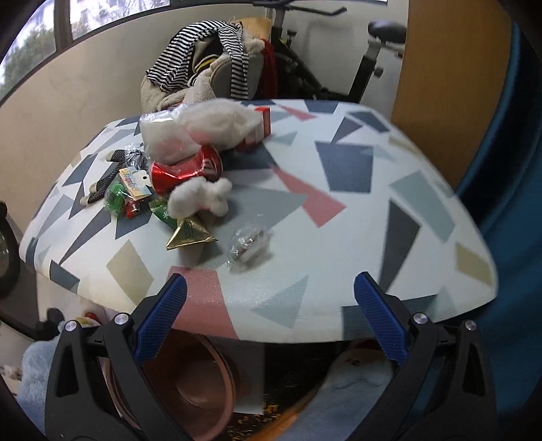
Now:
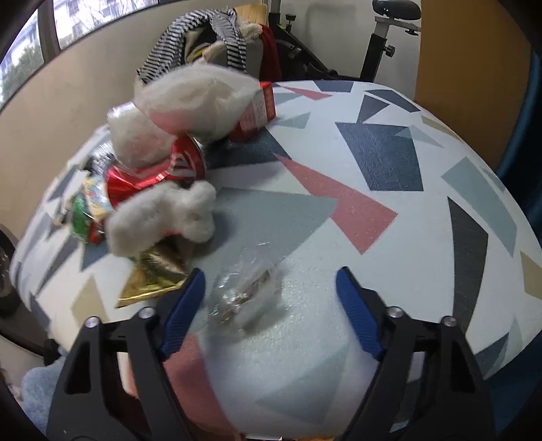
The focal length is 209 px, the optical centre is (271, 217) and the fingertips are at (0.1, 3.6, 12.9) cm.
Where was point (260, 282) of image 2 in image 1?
[258, 236]
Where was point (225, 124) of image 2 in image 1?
[236, 141]
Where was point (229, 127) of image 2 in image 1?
[238, 142]
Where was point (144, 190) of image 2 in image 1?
[184, 180]
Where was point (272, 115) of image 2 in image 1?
[268, 132]
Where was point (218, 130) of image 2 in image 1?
[231, 144]
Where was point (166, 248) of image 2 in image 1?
[197, 218]
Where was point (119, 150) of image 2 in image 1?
[150, 149]
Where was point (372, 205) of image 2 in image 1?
[330, 200]
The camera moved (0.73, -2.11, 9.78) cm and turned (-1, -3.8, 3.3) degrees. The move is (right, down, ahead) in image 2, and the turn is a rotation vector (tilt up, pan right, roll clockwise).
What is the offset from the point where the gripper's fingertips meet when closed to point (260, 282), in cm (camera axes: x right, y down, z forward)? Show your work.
Same point in image 1: (258, 236)
Lens distortion: small
With the camera's turn undone = (258, 236) rotated by (1, 3.8, -3.3) degrees = (273, 233)
Disparity in y = 233 - 282 = -49 px
Pixels from centre = 233 - 217 = 16 px
Depth = (focal length * move down - pixels from centre * move ahead) / disparity = (209 * (-2.11) - 16 * 9.78) / (-49) = (-440.99 - 156.48) / (-49) = -597.47 / (-49) = 12.2 cm
Right of the camera = (x - centre x) * depth / focal length = (260 - 271) * 12.2 / 209 = -0.6 cm
Down from the camera = (y - centre y) * depth / focal length = (282 - 217) * 12.2 / 209 = 3.8 cm
Offset = (right, down, depth) - fingertips = (-0.6, 3.8, 12.2) - (0.1, 3.6, 12.9) = (-0.7, 0.2, -0.7) cm
Between the fingers? yes
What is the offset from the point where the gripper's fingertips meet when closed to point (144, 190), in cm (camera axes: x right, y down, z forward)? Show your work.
Same point in image 1: (184, 180)
Lens distortion: too large to triangulate
Depth by eye ~ 14.3 cm
Right of the camera ~ -10.1 cm
Down from the camera ~ -2.1 cm
Offset = (right, down, depth) - fingertips = (-10.1, -2.1, 14.3) - (0.1, 3.6, 12.9) = (-10.2, -5.7, 1.4) cm
Between the fingers? no
